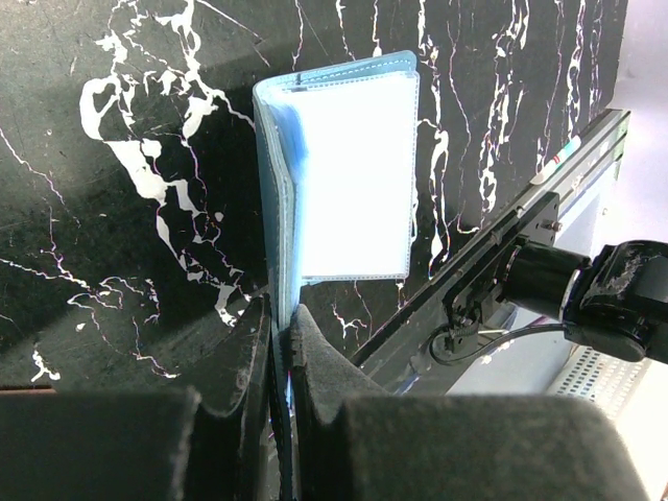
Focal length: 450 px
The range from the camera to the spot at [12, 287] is 142 millimeters.
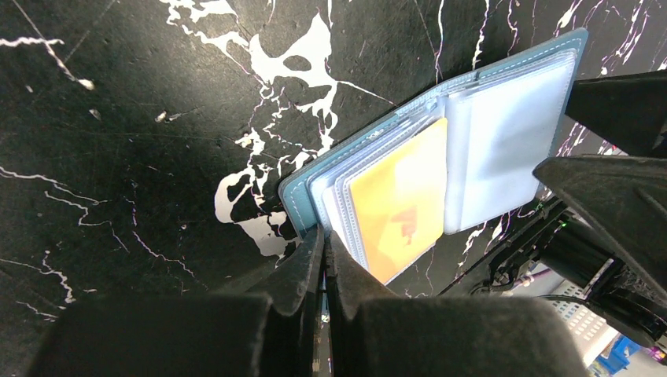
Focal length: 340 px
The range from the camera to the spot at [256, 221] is 129 millimeters.
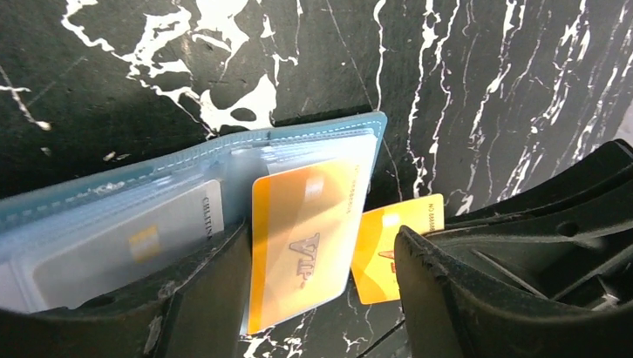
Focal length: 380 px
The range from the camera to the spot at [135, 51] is 101 millimeters.
